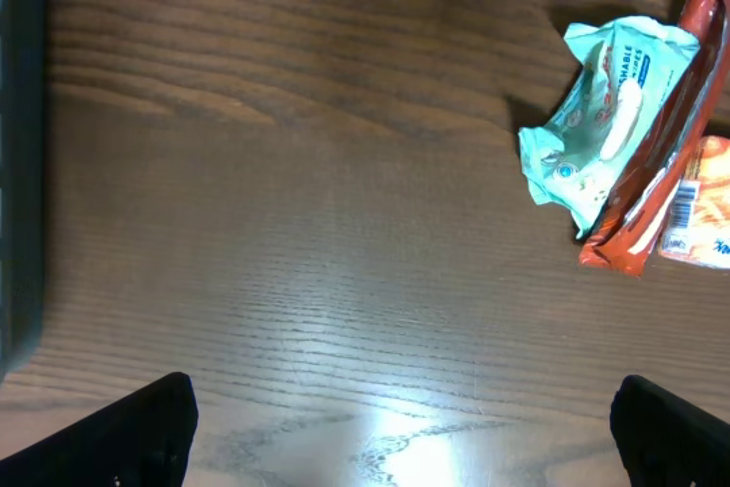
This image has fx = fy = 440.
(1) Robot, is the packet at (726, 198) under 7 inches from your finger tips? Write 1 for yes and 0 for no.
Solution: 0
